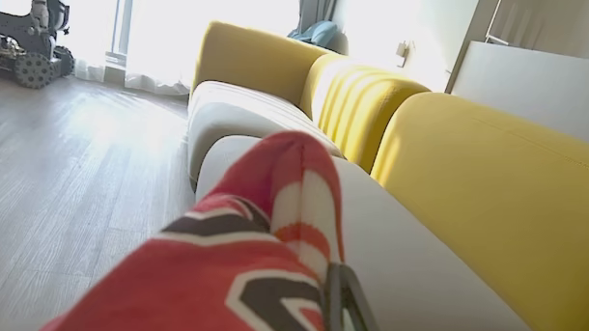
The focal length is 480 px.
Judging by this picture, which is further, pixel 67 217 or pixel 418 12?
pixel 418 12

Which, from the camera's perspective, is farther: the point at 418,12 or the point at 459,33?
the point at 418,12

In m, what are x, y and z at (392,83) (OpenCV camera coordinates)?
(0.393, -0.323, 1.944)

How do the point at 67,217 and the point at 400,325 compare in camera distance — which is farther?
the point at 67,217

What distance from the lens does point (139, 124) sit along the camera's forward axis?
293.2 centimetres

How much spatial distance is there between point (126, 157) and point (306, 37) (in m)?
1.916

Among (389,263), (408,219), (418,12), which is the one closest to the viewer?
(389,263)

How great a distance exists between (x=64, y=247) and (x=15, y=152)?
2.642ft

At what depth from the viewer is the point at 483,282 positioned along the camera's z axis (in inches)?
40.08

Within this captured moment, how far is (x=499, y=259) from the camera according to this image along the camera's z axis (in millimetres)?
1041

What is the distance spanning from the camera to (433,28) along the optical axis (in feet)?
7.782

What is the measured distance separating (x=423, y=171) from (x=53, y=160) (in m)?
1.489

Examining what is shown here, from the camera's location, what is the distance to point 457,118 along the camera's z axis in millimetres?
1465

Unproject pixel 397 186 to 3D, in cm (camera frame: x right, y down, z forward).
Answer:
(34.1, 7.4, 158.3)

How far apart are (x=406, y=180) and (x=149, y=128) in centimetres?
184.8

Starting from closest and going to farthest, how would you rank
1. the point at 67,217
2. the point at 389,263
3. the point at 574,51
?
the point at 389,263 → the point at 67,217 → the point at 574,51

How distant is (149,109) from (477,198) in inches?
104.31

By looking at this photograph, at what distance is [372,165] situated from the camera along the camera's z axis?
1.960m

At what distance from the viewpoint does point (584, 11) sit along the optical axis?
189.4 cm

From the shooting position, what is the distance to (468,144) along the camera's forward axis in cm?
132.5

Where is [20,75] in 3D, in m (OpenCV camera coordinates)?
(-1.671, -0.541, 3.054)

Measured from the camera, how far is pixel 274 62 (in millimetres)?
2993

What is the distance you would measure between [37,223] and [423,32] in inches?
75.28
